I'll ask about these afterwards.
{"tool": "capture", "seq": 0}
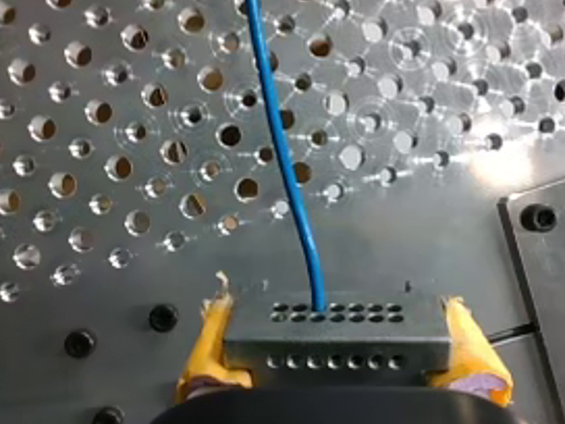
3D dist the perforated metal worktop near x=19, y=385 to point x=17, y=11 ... 13cm.
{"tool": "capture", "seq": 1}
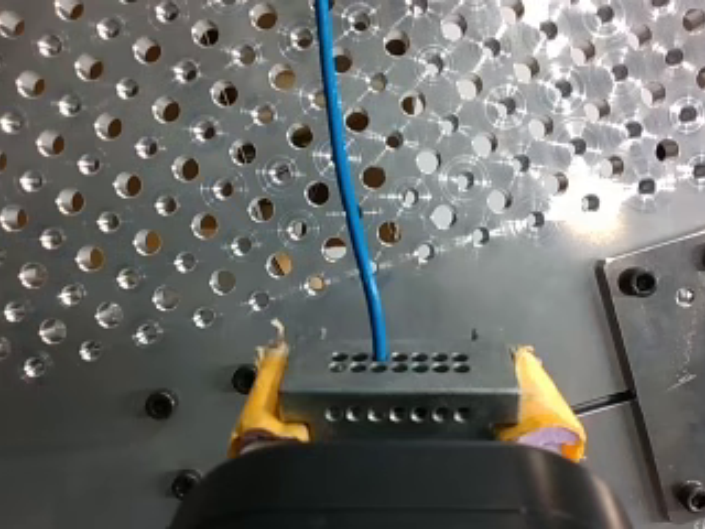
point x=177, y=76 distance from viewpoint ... 23cm.
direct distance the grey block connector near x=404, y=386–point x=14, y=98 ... 19cm.
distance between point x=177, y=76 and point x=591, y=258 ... 15cm.
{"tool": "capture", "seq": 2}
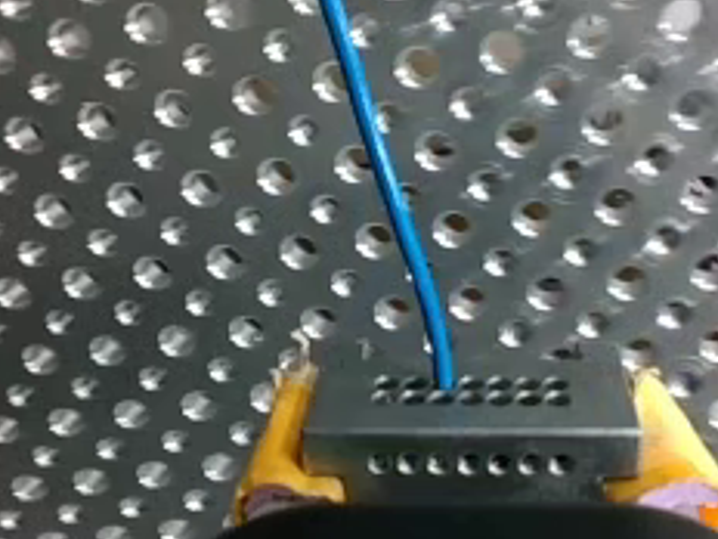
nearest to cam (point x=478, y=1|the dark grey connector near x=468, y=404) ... The dark grey connector near x=468, y=404.
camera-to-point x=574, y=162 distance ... 22cm.
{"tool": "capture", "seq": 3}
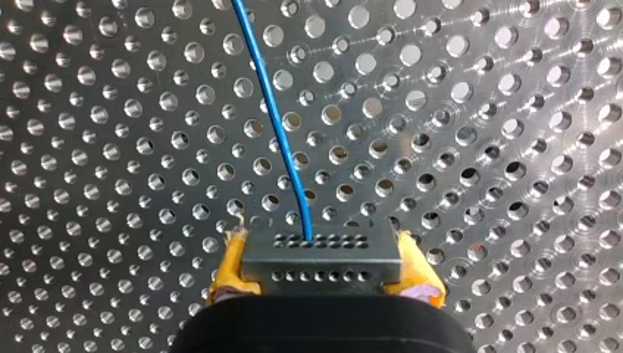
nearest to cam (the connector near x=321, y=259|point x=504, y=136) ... The connector near x=321, y=259.
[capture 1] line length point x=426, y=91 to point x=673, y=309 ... 11cm.
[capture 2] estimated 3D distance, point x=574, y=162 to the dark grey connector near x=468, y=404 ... 12cm.
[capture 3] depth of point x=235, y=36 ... 21cm.
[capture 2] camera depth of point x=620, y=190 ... 22cm.
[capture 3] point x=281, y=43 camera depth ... 21cm.
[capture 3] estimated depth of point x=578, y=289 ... 22cm.
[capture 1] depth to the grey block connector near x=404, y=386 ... 11cm.
